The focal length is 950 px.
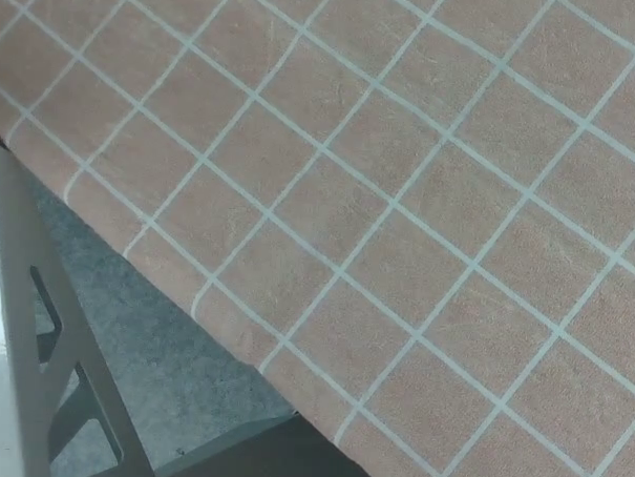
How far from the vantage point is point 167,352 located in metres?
1.364

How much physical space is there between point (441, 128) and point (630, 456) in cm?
16.8

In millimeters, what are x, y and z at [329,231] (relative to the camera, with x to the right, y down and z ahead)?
(5, -3, 446)

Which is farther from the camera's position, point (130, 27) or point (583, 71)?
point (130, 27)

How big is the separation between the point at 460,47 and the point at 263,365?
17.3 cm

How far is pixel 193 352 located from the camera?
134.9cm

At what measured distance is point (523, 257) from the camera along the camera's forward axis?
0.407 metres

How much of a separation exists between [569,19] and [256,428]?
54.0 centimetres

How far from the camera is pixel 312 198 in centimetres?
45.3

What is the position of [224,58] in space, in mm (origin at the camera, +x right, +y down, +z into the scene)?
(-46, -91, 492)

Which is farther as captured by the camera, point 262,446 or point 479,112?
point 262,446

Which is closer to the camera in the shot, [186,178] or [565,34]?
[565,34]

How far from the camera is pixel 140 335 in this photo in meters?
1.388

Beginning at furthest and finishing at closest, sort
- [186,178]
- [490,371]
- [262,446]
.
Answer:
1. [262,446]
2. [186,178]
3. [490,371]

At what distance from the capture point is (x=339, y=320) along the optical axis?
1.419 ft

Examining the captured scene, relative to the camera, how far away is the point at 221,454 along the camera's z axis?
2.475 feet

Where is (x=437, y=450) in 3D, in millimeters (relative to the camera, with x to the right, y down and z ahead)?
(51, 90, 401)

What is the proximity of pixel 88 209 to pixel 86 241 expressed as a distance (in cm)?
98.4

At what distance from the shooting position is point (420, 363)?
1.355 ft

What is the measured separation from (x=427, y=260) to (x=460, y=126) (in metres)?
0.064

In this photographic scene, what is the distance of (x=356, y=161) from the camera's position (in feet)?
1.473

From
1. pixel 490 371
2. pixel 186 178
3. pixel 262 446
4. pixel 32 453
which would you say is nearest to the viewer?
pixel 490 371

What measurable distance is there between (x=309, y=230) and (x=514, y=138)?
105 mm
